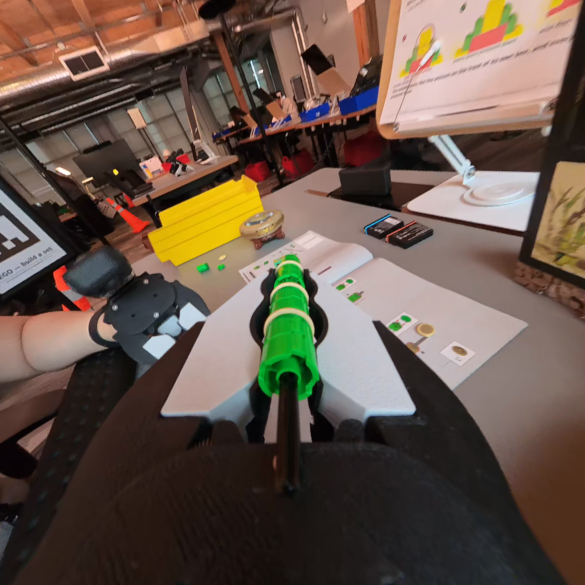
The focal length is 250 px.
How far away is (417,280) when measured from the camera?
1.005ft

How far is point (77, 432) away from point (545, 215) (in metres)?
0.502

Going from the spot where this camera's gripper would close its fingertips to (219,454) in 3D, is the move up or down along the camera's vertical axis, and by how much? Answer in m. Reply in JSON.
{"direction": "down", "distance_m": 0.047}

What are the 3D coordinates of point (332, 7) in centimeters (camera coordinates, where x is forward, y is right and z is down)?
(490.5, 79.5, -569.6)

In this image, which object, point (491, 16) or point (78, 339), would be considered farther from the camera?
point (78, 339)

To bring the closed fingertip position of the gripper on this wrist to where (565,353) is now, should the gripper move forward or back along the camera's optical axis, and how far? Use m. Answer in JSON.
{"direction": "forward", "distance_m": 0.039}

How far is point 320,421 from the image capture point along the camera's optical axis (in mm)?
211

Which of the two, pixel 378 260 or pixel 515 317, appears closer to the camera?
pixel 515 317

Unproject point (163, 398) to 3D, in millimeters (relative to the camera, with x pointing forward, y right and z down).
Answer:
(67, -35, 29)

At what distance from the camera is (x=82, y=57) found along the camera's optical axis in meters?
4.424

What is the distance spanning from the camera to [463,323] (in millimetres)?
241

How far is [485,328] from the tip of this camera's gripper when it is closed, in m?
0.203

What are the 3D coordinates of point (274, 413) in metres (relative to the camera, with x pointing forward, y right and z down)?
(0.235, -0.018, 0.116)

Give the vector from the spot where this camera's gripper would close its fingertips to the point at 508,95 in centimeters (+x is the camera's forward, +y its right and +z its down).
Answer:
(10.3, 22.7, -19.3)

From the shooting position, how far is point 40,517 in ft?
0.681

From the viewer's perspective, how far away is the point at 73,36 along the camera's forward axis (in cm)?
431.7

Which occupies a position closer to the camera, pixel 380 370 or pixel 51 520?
pixel 380 370

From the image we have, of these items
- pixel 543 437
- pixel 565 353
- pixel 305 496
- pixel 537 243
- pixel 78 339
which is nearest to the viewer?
pixel 305 496

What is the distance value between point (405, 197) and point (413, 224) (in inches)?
5.53

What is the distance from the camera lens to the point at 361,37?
108.94 inches

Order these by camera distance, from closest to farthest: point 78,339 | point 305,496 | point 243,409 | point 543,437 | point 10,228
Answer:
point 305,496 < point 243,409 < point 543,437 < point 78,339 < point 10,228

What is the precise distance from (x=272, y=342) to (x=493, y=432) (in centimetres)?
19.3

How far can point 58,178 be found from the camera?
4688mm

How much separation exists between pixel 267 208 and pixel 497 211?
567mm

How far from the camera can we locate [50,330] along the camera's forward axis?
1.224ft

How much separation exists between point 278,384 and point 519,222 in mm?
407

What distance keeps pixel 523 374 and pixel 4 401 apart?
2712 millimetres
